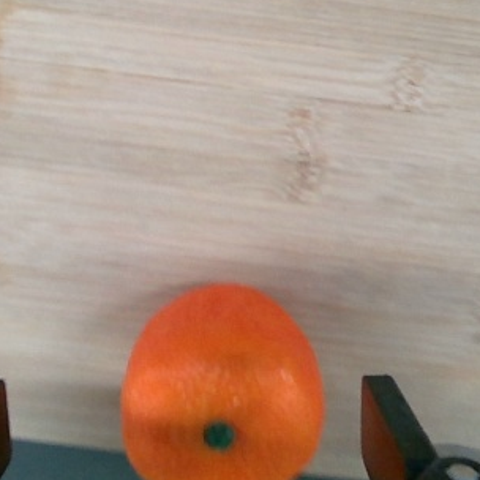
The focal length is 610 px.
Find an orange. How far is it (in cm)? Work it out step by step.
Position in the image: (223, 384)
Edge pixels: (122, 398), (322, 398)
Apparent size = 322 − 122 = 200 px
True size ≈ 6.3 cm
Depth = focal length × true size / apparent size = 610 × 6.3 / 200 = 19.2 cm
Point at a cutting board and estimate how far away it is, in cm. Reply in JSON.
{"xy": [390, 78], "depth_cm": 21.6}
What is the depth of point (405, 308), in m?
0.231
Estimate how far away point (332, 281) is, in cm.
22.9
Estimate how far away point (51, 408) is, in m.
0.238
